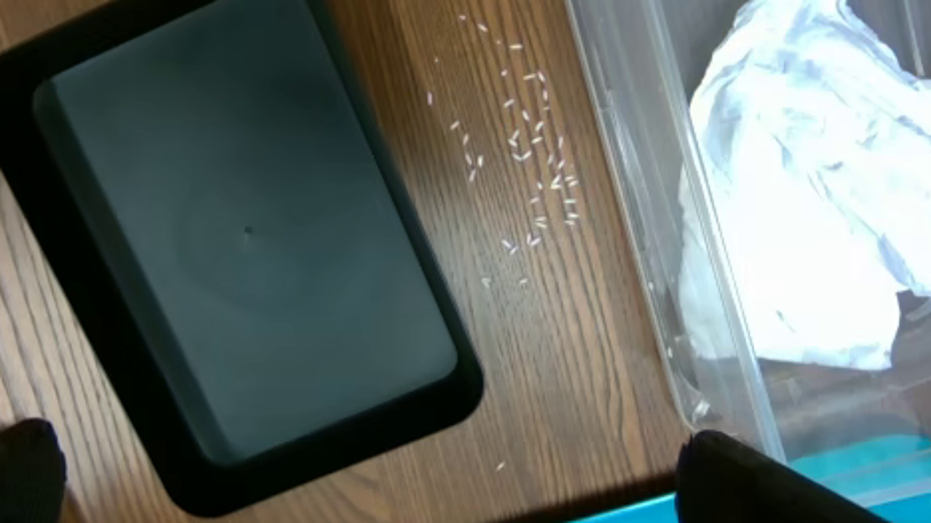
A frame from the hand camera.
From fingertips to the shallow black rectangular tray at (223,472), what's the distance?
approx. 33.0 centimeters
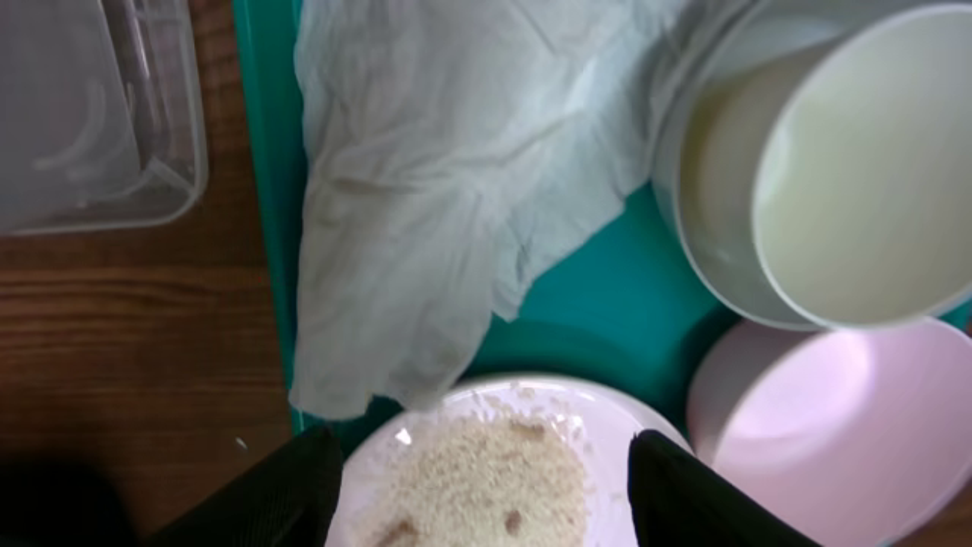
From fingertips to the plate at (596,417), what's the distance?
approx. 15.2 centimeters
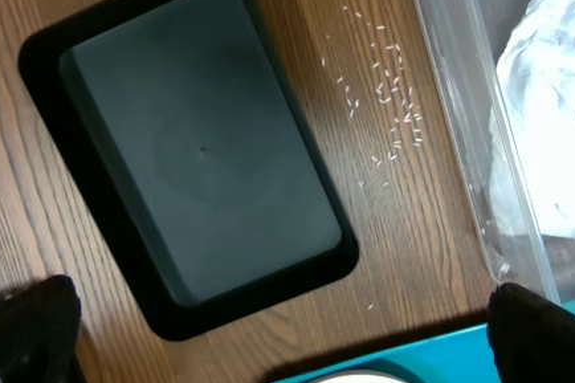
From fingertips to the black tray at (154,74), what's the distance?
approx. 30.6 centimeters
